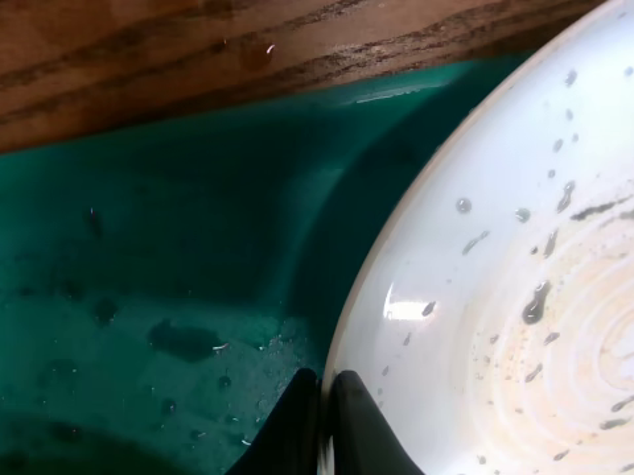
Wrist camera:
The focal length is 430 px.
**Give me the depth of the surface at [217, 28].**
It's about 96 millimetres away.

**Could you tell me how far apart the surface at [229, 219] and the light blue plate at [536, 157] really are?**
About 74 millimetres.

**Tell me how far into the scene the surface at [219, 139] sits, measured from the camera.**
The camera is 101 millimetres from the surface at [219, 139].

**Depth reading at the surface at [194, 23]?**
The depth is 95 millimetres.

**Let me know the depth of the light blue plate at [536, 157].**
Approximately 98 millimetres.

